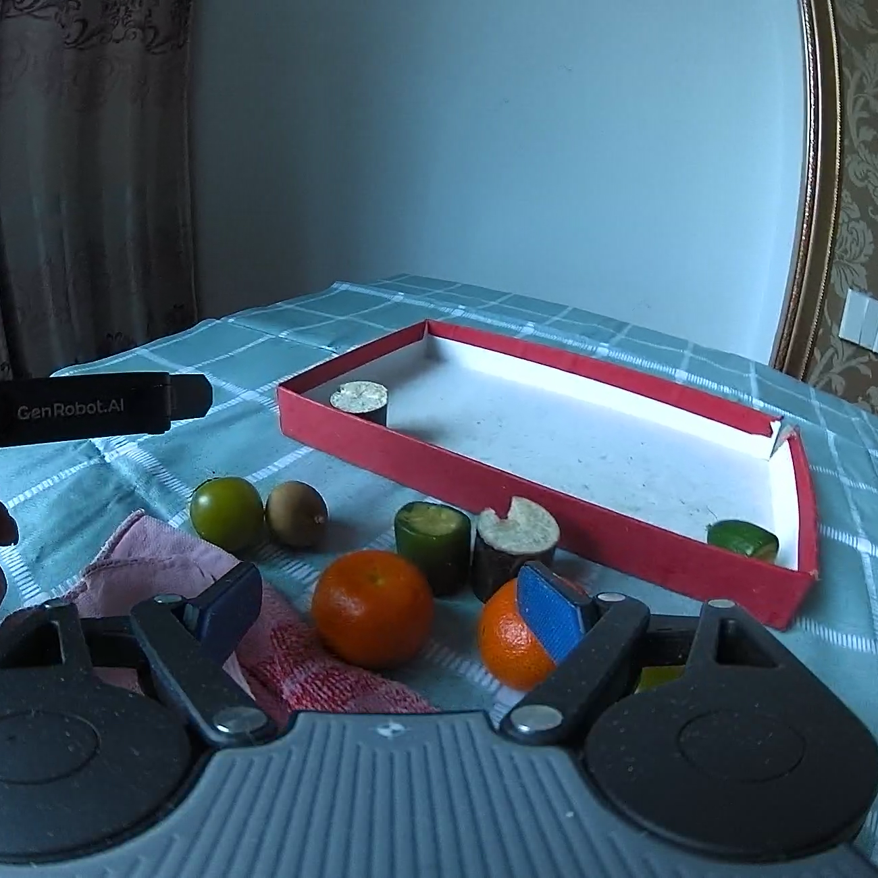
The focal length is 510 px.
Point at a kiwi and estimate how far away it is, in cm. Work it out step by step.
Location: (297, 514)
Endpoints: (291, 548), (302, 482)
Span in pixels = √((302 − 291)² + (548 − 482)²) = 67 px
True span ≈ 3.1 cm
Depth = focal length × true span / span in pixels = 510 × 3.1 / 67 = 23.6 cm
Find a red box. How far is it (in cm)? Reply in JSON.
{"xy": [600, 533], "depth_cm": 21.5}
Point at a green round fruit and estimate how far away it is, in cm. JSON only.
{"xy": [227, 512], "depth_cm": 21.3}
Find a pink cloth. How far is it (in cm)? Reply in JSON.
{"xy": [273, 635], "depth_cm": 16.3}
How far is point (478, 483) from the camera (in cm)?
24.2
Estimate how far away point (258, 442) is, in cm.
31.7
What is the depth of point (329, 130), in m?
0.858
